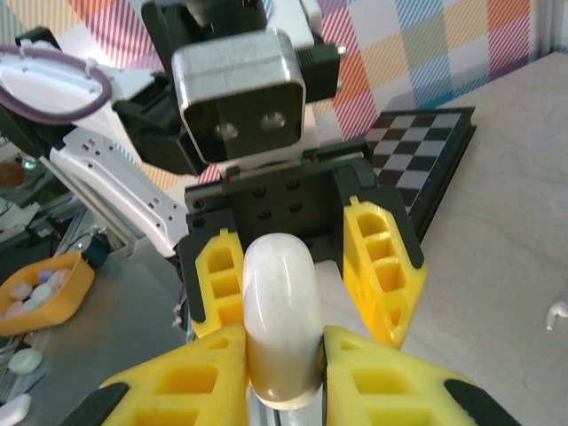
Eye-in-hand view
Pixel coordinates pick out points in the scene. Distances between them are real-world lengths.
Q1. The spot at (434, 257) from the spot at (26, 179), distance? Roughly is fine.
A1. It comes to 1.43 metres.

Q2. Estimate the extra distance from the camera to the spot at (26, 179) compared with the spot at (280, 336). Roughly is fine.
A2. The spot at (26, 179) is farther by 1.21 metres.

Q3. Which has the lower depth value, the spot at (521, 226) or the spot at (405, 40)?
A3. The spot at (521, 226), by the look of it.

